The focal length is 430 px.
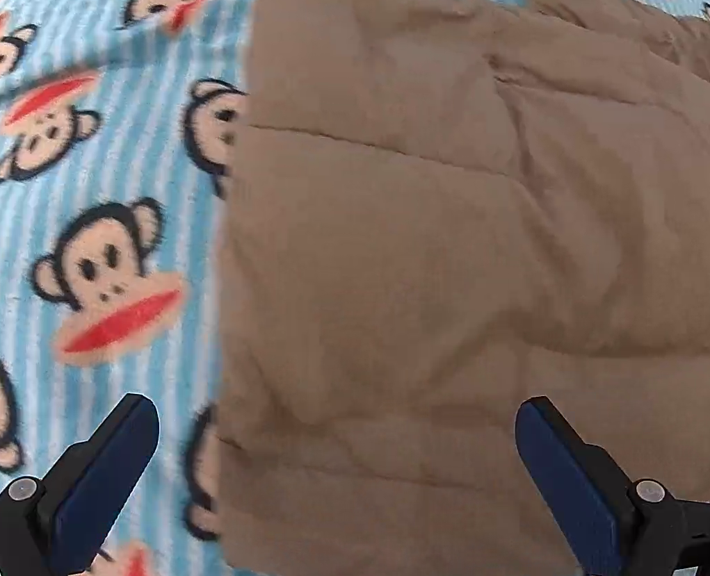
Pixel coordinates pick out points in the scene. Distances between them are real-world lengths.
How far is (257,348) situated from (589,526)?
0.106 m

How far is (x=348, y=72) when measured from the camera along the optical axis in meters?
0.140

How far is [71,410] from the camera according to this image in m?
0.165

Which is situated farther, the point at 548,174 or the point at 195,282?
the point at 195,282

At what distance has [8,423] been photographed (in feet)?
0.505

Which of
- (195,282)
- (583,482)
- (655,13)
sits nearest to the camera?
(583,482)

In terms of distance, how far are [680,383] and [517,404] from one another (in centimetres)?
8.0

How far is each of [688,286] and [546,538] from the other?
0.383 ft

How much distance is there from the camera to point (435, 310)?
13.8cm

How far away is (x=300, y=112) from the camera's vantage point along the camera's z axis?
13.7 cm

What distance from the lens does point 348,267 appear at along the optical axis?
13.5 cm

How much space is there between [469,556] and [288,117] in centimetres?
16.8

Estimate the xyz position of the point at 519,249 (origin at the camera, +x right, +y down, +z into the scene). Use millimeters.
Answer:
(57, -13, 141)

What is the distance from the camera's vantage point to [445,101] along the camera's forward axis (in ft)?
0.483

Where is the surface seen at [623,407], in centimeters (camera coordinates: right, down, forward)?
(10.6, 4.7, 14.0)

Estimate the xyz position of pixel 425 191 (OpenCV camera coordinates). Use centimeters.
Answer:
(2.4, -3.2, 14.0)

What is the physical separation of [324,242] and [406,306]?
1.30 inches

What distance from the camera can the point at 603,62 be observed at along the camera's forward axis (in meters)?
0.161

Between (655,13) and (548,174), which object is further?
(655,13)

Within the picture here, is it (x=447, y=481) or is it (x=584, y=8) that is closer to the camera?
(x=447, y=481)

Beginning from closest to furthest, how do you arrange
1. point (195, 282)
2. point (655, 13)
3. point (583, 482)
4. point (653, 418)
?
point (583, 482) < point (653, 418) < point (195, 282) < point (655, 13)

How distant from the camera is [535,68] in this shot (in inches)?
6.38
